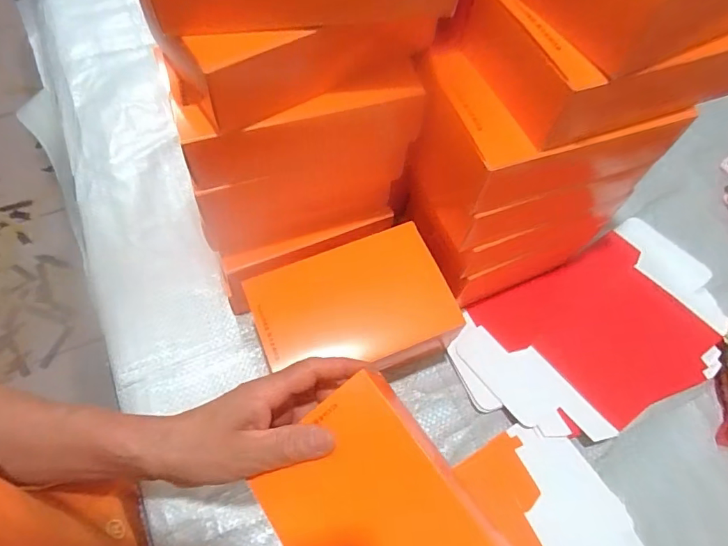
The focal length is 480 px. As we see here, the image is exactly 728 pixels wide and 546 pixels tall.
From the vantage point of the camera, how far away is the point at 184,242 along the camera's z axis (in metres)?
0.480

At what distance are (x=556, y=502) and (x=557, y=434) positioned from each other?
0.054 metres

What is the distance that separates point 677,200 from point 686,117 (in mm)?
317

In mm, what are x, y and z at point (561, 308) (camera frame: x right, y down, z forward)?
(193, 35, 474)

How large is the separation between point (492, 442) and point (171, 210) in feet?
1.268

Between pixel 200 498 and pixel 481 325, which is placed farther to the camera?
pixel 481 325

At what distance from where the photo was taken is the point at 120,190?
49.8cm

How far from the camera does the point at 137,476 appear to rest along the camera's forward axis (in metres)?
0.277

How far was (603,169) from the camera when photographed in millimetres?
327

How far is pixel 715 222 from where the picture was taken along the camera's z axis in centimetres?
56.0

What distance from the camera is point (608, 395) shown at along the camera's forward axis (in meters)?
0.438

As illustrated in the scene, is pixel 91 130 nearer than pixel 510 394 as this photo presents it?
No

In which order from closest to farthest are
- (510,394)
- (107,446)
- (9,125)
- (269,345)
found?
(107,446) < (269,345) < (510,394) < (9,125)

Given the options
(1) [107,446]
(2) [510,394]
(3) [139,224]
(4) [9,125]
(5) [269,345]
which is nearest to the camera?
(1) [107,446]

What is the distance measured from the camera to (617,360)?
1.489 ft

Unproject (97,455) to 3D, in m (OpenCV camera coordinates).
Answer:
(-0.157, 0.108, 0.276)

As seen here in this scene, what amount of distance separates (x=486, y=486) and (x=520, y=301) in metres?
0.177

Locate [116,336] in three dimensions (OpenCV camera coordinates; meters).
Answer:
(-0.228, 0.058, 0.431)

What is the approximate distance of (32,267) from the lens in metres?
1.179

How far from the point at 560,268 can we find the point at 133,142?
48.5cm

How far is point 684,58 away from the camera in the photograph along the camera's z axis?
25.6 cm

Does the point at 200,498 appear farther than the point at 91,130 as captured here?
No

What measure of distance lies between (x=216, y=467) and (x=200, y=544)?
0.135m
